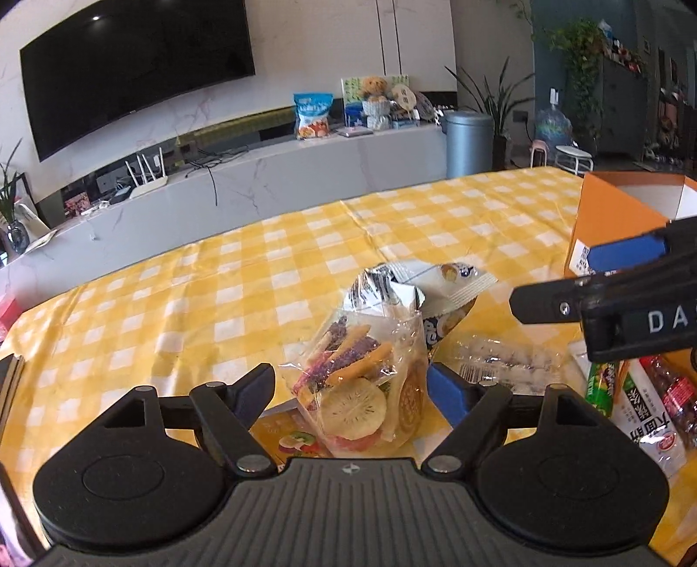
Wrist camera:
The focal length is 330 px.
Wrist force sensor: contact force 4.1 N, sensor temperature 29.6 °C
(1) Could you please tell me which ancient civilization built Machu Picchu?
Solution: The Inca civilization built Machu Picchu.
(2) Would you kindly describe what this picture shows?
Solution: Black gripper jaws reach over a table with a yellow and white checked cloth, where packaged snacks and an orange box sit, with a living area behind.
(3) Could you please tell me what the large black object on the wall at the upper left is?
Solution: A flat-screen television.
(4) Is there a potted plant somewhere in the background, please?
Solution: Yes, there is.
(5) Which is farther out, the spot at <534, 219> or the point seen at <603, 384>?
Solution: the spot at <534, 219>
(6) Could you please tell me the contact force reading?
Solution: 4.1 N.
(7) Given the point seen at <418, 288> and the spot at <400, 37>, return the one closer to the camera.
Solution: the point seen at <418, 288>
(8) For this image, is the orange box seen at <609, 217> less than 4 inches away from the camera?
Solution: no
